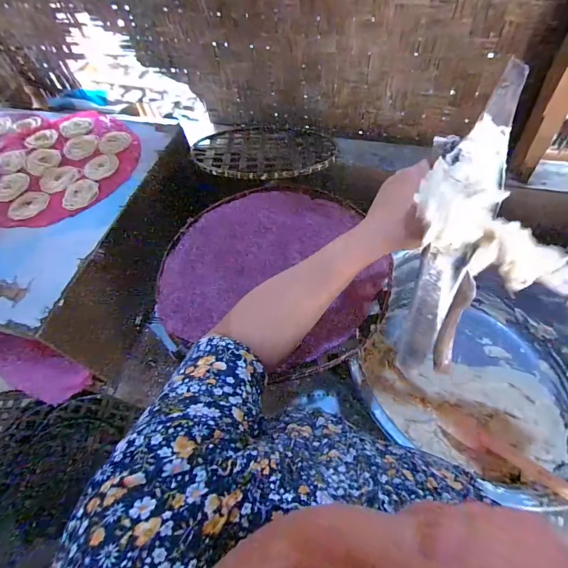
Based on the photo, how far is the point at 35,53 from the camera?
1.028 metres

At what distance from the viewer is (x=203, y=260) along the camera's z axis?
24.58 inches

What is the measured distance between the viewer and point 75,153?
76.6 cm

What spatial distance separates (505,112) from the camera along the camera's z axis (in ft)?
1.059

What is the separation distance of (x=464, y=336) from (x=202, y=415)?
0.615 metres

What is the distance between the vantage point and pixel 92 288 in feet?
2.086

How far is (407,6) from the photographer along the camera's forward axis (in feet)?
2.124

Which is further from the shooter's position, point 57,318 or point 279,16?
point 279,16

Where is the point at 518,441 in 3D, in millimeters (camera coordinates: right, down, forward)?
(339, 228, 514)

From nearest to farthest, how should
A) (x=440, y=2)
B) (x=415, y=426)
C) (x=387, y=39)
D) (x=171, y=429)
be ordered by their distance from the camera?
(x=171, y=429), (x=415, y=426), (x=440, y=2), (x=387, y=39)

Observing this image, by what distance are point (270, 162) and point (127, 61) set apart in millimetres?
807

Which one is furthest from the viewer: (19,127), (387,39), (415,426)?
(19,127)

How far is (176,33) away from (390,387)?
94.0 cm

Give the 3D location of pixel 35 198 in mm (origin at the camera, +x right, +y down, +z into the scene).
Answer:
(-484, -167, 693)

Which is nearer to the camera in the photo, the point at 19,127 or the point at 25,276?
the point at 25,276

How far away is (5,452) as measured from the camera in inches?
48.38

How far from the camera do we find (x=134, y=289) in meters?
0.727

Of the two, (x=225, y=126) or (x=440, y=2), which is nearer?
(x=440, y=2)

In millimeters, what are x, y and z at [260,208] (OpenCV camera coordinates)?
(-45, -142, 668)

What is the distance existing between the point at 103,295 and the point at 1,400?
868 millimetres

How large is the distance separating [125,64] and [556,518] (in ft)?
5.204

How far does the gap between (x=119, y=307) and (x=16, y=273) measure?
176 mm

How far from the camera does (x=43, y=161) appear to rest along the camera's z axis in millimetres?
774
